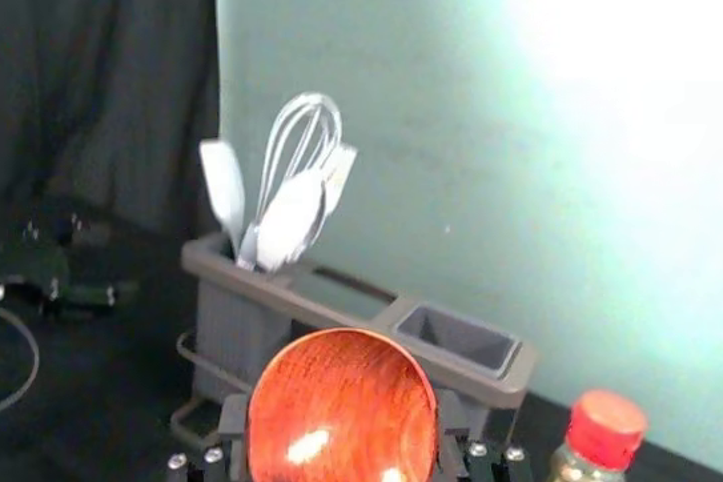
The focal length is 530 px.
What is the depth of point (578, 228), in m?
0.739
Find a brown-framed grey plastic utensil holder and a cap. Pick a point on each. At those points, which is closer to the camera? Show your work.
Brown-framed grey plastic utensil holder: pixel (246, 314), depth ≈ 35.8 cm
Cap: pixel (607, 425), depth ≈ 24.9 cm
Compare the depths: 24.9 < 35.8
Closer: cap
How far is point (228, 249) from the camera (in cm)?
39.3
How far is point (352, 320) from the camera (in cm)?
30.6
